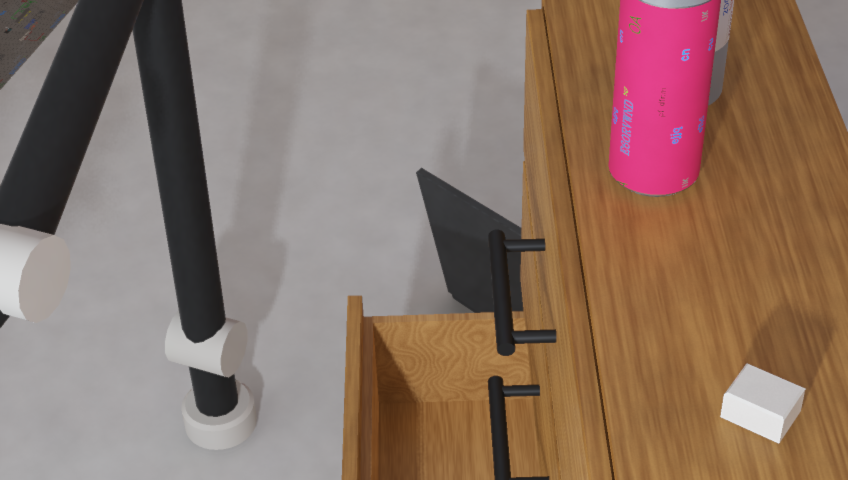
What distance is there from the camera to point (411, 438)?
122.5cm

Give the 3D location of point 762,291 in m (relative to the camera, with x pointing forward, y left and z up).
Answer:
(0.771, -0.181, -0.028)

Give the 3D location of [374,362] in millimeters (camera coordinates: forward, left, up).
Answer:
(1192, 41, -101)

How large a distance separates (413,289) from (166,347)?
12.96 inches

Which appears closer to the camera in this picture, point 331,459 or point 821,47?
point 331,459

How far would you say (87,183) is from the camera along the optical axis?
1.734 m

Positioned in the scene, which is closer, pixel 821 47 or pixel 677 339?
pixel 677 339

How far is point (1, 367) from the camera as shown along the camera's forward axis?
4.936 feet

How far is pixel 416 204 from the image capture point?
66.41 inches

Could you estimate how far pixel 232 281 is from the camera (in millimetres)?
1595

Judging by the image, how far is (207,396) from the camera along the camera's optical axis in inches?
54.28

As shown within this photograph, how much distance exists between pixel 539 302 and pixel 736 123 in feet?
0.610

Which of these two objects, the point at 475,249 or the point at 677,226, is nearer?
the point at 677,226

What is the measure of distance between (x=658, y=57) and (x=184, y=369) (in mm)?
850

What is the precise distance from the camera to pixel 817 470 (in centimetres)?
67.8

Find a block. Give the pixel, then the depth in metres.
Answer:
(762,403), 0.686 metres

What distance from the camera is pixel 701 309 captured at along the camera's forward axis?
76.2cm

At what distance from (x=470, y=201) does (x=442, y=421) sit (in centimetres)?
23.9
